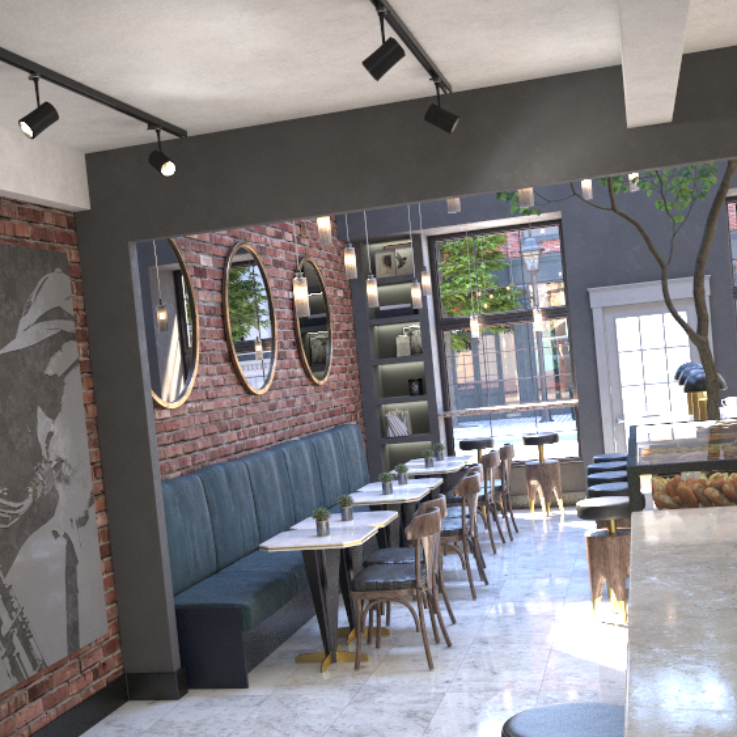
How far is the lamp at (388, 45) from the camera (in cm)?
408.9
